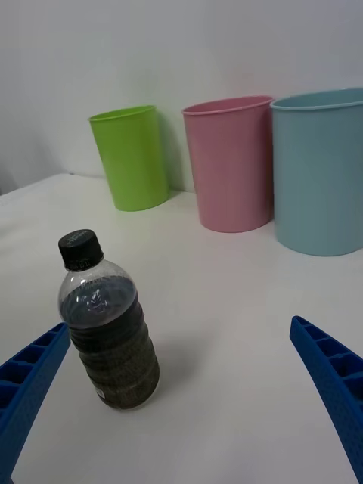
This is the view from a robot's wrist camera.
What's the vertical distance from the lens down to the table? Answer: 281 mm
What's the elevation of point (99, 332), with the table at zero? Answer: 111 mm
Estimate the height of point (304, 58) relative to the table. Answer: 271 mm
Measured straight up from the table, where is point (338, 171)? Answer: 136 mm
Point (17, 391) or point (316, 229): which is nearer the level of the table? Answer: Point (316, 229)
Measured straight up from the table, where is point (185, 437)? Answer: 0 mm
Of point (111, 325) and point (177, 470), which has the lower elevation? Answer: Point (177, 470)
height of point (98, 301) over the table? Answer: 134 mm
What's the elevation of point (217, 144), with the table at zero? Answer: 170 mm
